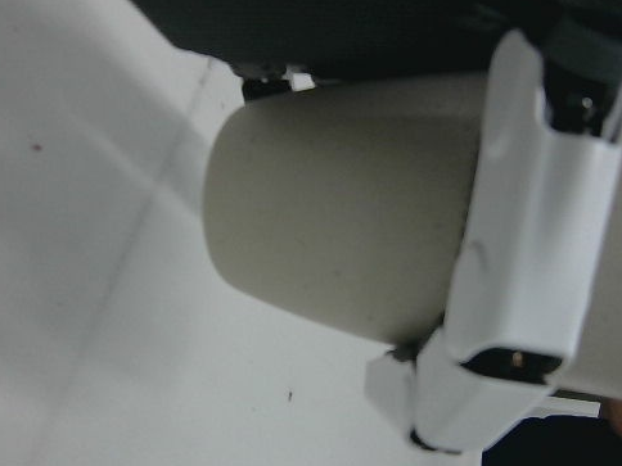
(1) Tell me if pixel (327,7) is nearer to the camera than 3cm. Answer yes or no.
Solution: no
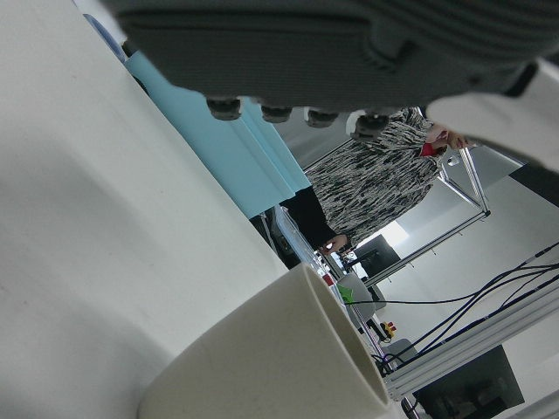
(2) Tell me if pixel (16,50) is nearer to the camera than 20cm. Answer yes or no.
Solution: no
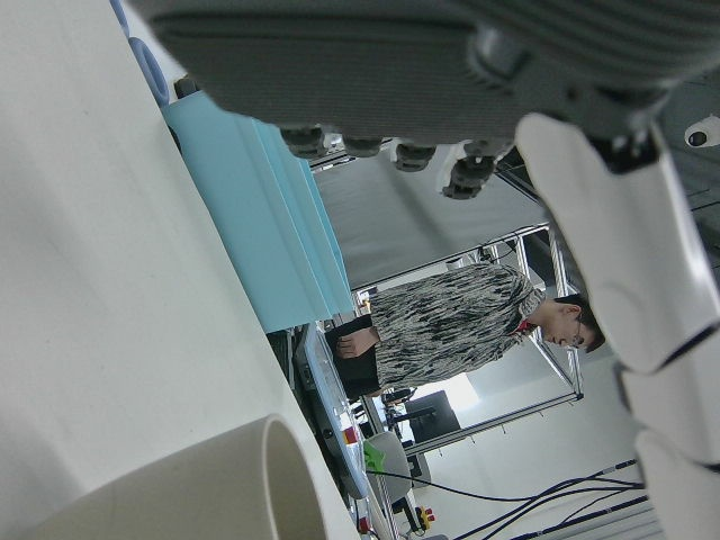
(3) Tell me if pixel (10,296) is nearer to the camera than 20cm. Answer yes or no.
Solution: no
